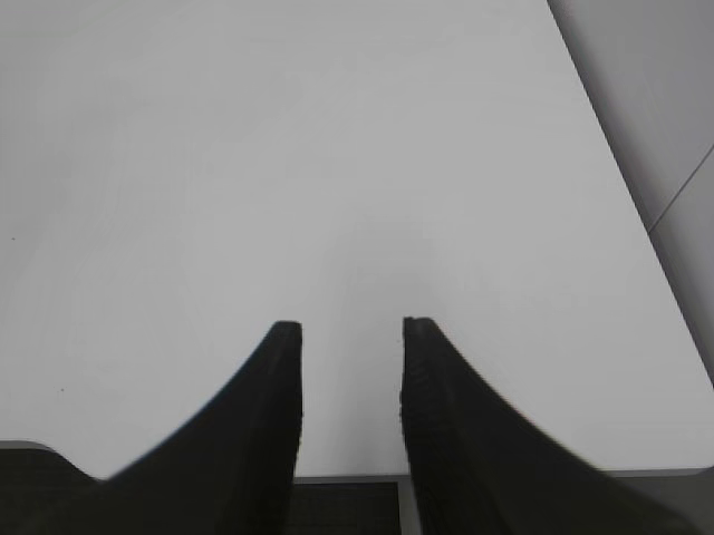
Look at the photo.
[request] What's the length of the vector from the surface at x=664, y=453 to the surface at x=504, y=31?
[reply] About 45.1 centimeters
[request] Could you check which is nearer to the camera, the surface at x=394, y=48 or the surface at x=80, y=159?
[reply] The surface at x=80, y=159
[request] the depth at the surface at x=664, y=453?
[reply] About 34.7 centimeters
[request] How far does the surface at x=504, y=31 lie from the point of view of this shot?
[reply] About 60.7 centimeters
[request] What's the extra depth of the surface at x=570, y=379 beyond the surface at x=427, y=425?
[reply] About 28.0 centimeters
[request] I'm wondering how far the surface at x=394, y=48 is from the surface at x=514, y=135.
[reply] About 16.6 centimeters
